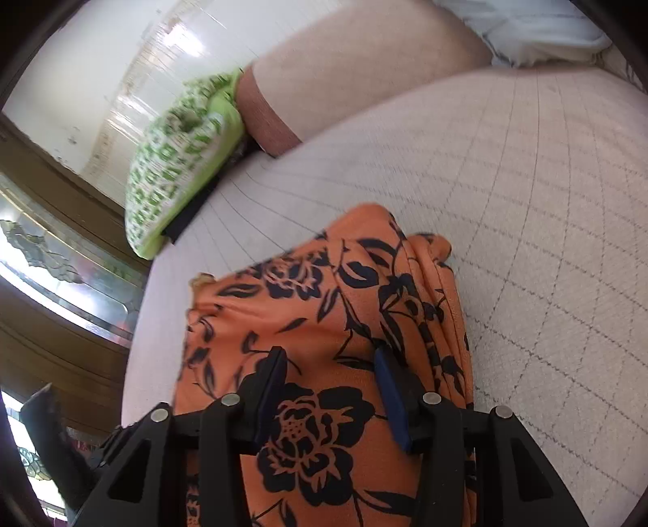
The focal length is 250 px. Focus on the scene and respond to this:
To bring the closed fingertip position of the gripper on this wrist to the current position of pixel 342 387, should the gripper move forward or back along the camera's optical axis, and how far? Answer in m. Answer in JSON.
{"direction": "back", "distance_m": 0.020}

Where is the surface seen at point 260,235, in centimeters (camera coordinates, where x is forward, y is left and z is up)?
(31.6, 9.0, 6.5)

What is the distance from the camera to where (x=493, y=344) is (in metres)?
0.115

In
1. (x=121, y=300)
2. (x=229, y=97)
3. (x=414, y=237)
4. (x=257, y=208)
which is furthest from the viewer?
(x=121, y=300)

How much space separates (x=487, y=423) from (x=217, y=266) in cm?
37.2

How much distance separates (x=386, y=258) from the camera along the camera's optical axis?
0.435ft

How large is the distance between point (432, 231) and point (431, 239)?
3.8 centimetres

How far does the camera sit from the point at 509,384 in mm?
99

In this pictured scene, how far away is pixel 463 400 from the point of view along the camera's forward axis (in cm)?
9.2

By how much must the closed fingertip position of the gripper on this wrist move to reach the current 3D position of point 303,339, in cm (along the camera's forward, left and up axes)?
(0.3, 1.4, 0.7)

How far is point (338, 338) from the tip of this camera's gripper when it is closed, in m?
0.012

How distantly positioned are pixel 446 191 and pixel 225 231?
0.351 m

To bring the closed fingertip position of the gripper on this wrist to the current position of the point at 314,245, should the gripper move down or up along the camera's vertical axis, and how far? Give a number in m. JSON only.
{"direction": "up", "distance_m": 0.063}

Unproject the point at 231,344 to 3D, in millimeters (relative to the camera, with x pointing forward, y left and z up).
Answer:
(170, 72, -44)

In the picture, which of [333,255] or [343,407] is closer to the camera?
[343,407]

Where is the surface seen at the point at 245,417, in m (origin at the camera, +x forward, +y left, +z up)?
(0.072, 0.028, -0.044)

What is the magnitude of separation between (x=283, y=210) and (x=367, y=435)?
0.281 metres

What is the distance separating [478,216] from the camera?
0.153m

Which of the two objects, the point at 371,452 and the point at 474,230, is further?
the point at 474,230

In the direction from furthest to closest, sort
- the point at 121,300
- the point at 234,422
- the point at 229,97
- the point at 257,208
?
1. the point at 121,300
2. the point at 229,97
3. the point at 257,208
4. the point at 234,422

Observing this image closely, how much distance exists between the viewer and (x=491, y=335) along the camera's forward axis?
11.8 centimetres

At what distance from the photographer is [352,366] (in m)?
0.114

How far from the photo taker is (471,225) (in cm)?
15.4

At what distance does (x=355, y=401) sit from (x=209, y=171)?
50.1cm

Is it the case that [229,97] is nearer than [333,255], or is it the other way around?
[333,255]

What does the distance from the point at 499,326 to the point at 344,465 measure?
0.110 metres

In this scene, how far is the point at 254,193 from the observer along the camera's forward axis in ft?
1.340
